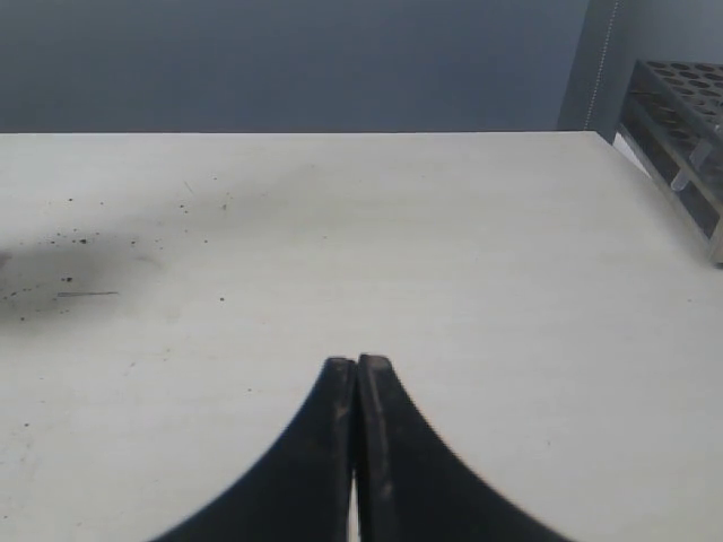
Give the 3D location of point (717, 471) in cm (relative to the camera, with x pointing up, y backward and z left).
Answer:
(-12.4, -30.9, -19.7)

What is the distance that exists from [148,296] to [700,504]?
0.371 metres

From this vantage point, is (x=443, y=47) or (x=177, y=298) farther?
(x=443, y=47)

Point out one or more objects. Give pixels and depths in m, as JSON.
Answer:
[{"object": "dark rack", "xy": [685, 123], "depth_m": 0.541}]

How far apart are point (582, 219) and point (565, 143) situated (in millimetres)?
177

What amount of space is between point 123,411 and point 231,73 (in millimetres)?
711

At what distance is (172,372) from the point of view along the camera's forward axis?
1.169ft

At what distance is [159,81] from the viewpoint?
92.4 centimetres

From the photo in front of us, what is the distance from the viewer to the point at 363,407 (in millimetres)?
93

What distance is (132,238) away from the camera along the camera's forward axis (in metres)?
0.478

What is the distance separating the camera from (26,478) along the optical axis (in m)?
0.294

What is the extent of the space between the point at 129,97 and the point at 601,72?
79.9cm

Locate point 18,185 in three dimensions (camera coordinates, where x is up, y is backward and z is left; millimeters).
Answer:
(59, -550, 334)

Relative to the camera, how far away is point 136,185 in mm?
557

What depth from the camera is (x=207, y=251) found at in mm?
467

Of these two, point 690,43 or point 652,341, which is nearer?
point 652,341

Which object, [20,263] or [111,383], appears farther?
[20,263]

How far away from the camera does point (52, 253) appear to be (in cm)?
45.9
